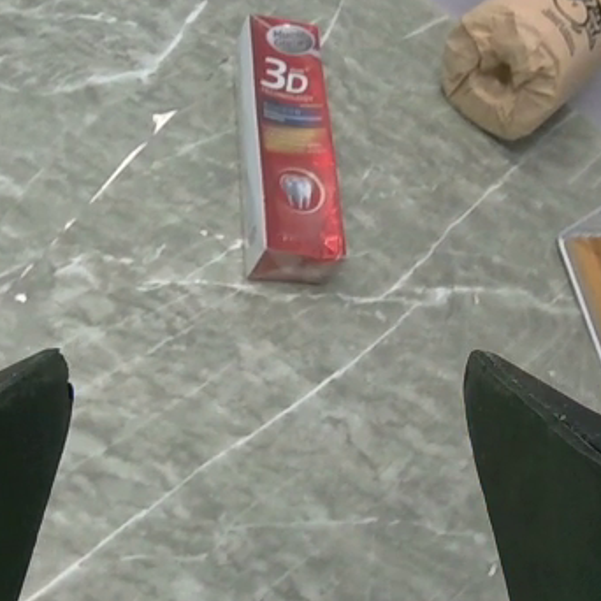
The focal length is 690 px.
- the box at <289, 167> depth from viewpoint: 45.2 cm
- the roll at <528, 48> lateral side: Right
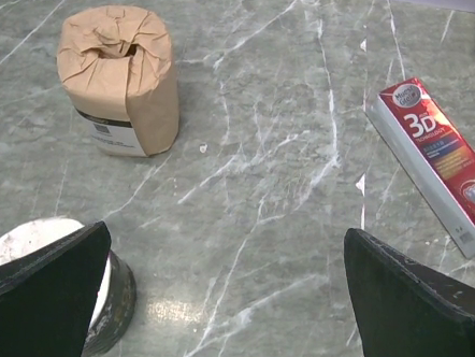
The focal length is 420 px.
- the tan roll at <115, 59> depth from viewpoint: 35.5 cm
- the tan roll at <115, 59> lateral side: Left
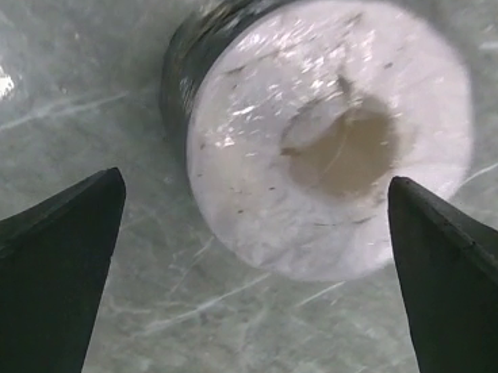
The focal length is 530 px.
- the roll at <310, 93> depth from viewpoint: 16.3 cm
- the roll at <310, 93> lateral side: Right
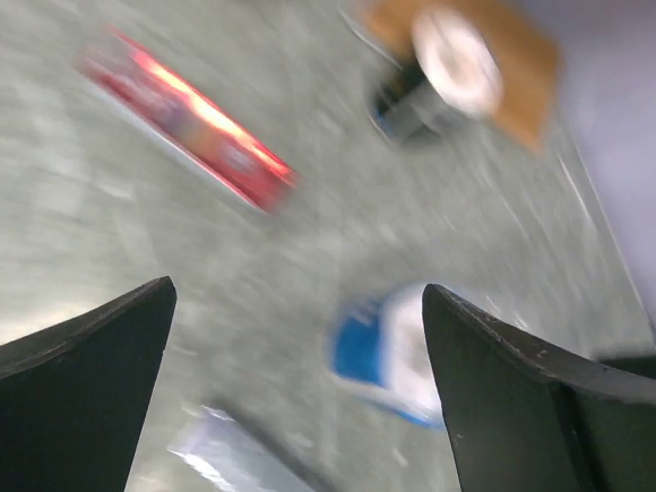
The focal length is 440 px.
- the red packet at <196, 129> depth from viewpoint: 39.9 cm
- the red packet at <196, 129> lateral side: Left
